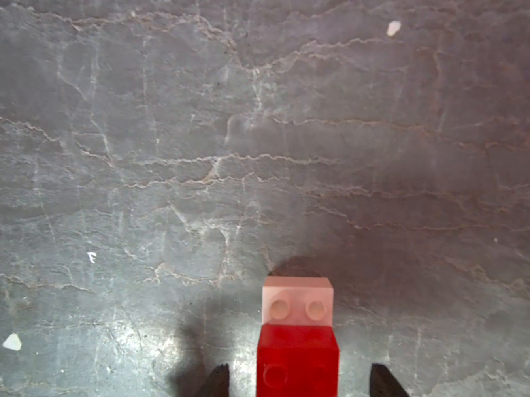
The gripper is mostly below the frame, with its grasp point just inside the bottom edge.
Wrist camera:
The alignment correction needed for the red brick seen at (x=297, y=360) in the gripper's own frame is 0.0 cm right and 0.3 cm up.
In this image, the depth of the red brick seen at (x=297, y=360) is roughly 10.0 cm.
Projected onto the approach axis, the distance from the fingertips to the white foot brick seen at (x=297, y=301) comes to 3.0 cm.
